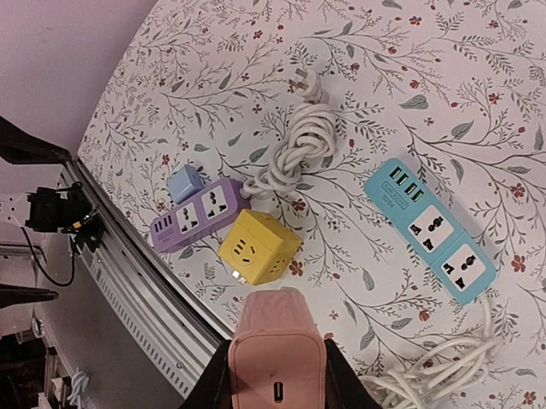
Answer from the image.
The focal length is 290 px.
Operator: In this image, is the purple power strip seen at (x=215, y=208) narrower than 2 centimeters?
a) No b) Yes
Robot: a)
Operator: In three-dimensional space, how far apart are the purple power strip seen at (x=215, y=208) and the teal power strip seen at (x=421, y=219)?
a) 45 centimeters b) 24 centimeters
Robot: b)
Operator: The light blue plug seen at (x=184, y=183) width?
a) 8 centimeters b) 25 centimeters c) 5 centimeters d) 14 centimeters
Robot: c)
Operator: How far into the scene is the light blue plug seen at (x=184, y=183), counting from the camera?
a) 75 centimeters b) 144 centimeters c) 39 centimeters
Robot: c)
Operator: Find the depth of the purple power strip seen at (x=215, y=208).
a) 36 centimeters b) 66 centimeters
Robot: a)
